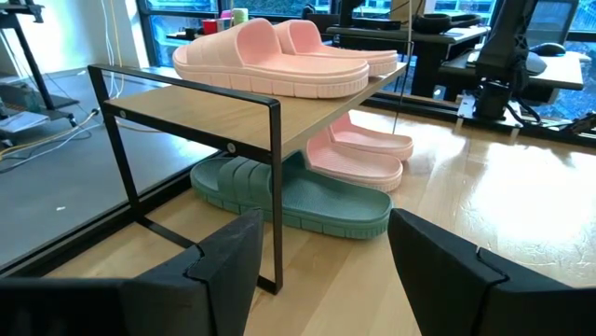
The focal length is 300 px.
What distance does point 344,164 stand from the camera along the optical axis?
0.42 m

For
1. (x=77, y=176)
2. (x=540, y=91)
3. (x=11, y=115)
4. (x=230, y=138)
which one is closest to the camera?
(x=230, y=138)

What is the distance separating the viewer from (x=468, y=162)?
1.637 feet

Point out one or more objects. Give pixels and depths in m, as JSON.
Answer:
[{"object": "shelf", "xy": [209, 103], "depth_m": 0.272}]

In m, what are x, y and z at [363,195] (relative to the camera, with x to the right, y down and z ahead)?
(0.075, 0.029, 0.358)

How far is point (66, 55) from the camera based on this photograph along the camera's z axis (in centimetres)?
355.1

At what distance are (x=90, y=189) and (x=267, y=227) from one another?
201.5 centimetres

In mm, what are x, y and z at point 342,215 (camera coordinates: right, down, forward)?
(45, 48, 329)

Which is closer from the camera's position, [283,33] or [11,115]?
[283,33]

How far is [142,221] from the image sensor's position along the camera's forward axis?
35.3cm

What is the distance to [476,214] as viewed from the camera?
14.87 inches

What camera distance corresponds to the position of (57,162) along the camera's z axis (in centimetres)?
215.9

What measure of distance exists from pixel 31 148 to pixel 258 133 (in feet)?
9.78

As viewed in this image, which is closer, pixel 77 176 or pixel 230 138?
pixel 230 138

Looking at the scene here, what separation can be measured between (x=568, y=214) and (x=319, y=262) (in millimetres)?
335

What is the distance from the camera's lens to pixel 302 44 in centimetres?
39.4

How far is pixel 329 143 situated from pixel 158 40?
4284 mm

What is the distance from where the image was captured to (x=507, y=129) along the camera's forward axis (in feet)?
1.99
